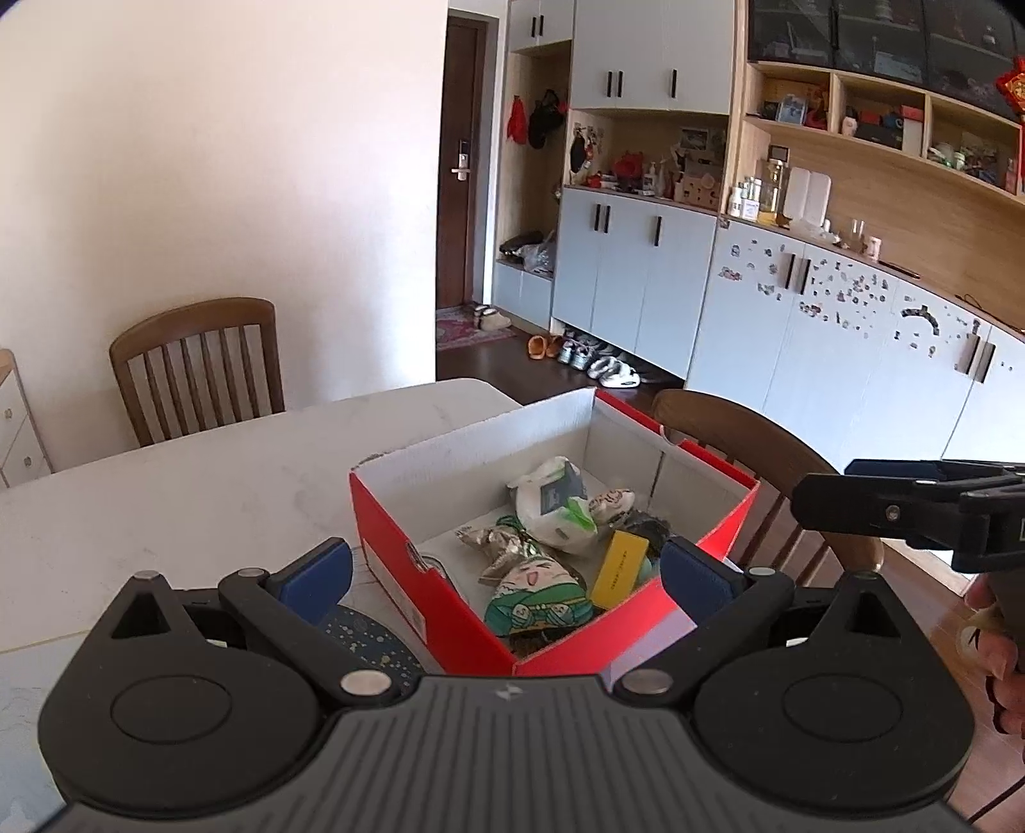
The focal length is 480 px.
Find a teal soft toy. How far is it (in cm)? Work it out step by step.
Position in the image: (539, 594)
Endpoints: (490, 601), (582, 587)
Apparent span = sqrt((582 - 490)^2 + (601 - 587)^2) = 93 px
True span: about 7.0 cm
Distance from the camera = focal length * true span / apparent span = 480 * 7.0 / 93 = 36.1 cm
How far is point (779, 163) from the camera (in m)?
1.668
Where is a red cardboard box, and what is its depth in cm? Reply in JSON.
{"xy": [414, 496], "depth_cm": 41.6}
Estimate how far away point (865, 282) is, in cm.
133.6
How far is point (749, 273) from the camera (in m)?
1.744
